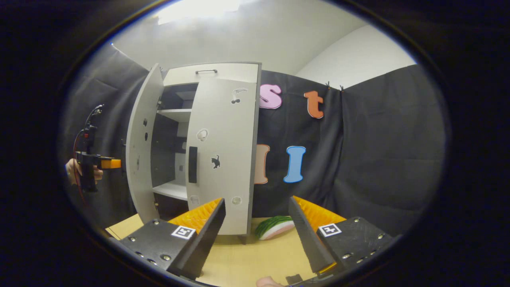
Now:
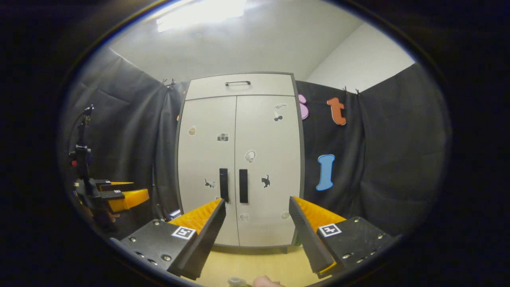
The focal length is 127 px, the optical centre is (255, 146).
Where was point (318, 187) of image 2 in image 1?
[285, 179]
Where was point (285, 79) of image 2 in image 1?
[252, 68]
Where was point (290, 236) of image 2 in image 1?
[244, 225]
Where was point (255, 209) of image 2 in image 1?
[204, 191]
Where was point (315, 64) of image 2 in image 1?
[306, 60]
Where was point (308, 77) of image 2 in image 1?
[297, 73]
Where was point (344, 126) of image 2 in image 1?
[320, 120]
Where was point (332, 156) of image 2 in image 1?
[303, 148]
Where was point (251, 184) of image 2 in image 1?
[200, 164]
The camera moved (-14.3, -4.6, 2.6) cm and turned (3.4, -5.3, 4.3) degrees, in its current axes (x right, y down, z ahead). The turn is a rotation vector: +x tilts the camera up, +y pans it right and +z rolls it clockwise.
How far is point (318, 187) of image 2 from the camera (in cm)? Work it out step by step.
Same point in image 1: (285, 179)
Lens distortion: too large to triangulate
Depth ≈ 84.1 cm
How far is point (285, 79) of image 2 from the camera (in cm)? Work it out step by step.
Same point in image 1: (252, 68)
Lens distortion: too large to triangulate
Depth ≈ 53.1 cm
